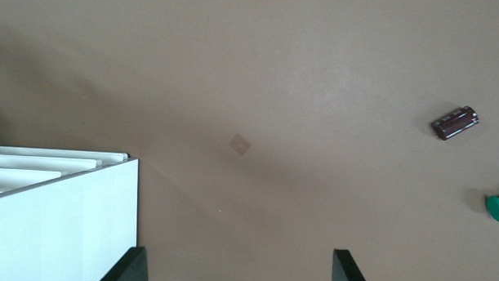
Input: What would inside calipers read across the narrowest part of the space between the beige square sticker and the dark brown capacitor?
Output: about 27.5 centimetres
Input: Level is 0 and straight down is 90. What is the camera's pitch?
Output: about 79°
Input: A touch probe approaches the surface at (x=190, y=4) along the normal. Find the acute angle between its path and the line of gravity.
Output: about 0°
